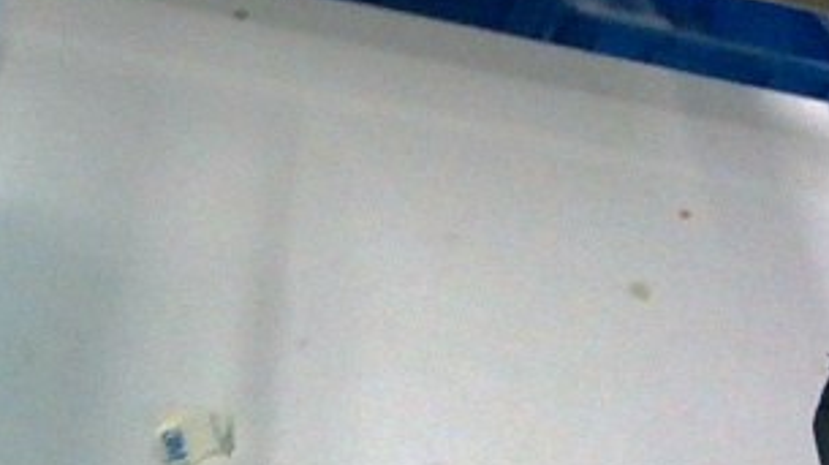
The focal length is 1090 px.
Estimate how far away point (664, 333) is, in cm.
44.4
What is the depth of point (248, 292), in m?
0.42
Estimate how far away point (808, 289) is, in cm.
48.2
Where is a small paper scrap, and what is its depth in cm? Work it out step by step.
Position in the image: (194, 441)
Edge pixels: (161, 450), (235, 431)
Span in the image = sqrt((235 - 161)^2 + (450 - 431)^2) = 76 px
Real span ≈ 2.6 cm
Depth = focal length * real span / span in the image = 1090 * 2.6 / 76 = 37.3 cm
